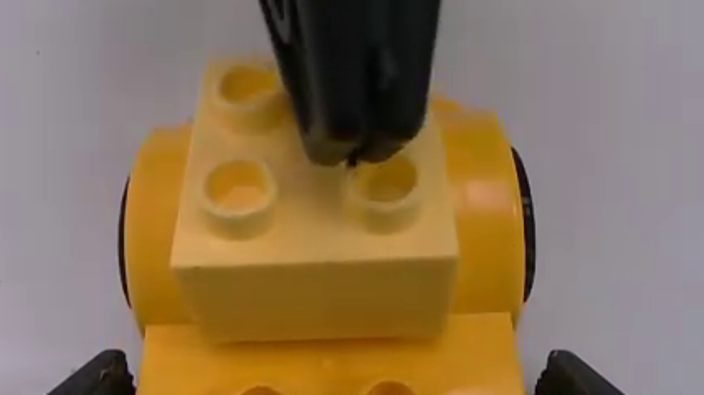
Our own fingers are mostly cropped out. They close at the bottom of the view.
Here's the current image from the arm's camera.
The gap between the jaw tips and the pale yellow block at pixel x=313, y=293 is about 0.025 m.
